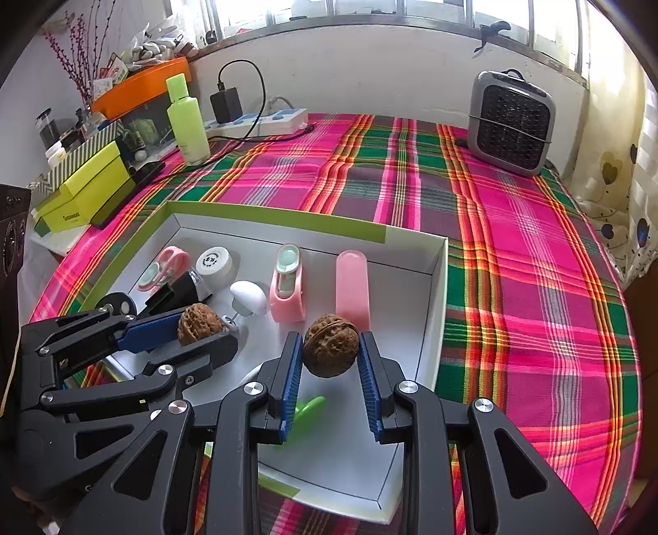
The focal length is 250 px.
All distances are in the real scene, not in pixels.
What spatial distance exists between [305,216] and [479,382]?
14.7 centimetres

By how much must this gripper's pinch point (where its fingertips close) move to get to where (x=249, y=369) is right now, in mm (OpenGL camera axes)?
(-45, -17, -5)

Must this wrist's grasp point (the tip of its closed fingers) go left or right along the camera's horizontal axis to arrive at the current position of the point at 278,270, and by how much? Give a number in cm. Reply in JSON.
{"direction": "left", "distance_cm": 3.0}

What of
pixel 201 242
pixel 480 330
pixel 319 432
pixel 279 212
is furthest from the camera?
pixel 201 242

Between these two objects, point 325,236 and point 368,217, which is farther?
point 368,217

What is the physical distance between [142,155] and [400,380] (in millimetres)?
667

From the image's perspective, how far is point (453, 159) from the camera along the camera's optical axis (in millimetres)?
274

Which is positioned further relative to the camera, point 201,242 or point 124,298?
point 201,242

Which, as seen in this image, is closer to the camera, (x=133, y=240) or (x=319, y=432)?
(x=319, y=432)

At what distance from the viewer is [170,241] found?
0.702 ft

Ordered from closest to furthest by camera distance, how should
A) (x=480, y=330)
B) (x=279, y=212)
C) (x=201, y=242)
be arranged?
(x=480, y=330) → (x=279, y=212) → (x=201, y=242)

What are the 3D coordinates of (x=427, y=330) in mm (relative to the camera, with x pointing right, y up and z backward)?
(57, -30, -132)

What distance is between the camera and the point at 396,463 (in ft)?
0.310

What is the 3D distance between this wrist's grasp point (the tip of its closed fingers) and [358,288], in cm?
3.4

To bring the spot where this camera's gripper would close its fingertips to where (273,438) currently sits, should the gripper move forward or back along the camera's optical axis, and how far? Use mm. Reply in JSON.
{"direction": "back", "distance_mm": 64}

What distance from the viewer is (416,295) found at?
6.03 inches

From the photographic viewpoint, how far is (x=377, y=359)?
95mm

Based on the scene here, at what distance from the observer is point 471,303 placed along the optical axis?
0.147 m

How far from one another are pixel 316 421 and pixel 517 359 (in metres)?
0.125

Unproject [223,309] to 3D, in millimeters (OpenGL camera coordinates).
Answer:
(-70, -23, -161)

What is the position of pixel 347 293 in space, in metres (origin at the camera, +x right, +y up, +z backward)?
(0.011, -0.009, -0.132)

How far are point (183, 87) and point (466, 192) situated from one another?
15.68 inches

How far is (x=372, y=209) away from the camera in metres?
0.214

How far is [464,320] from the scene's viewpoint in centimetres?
14.0

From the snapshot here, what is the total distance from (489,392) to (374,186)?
0.670ft

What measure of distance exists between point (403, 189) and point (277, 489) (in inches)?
9.76

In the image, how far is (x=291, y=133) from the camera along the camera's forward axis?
1.169 feet
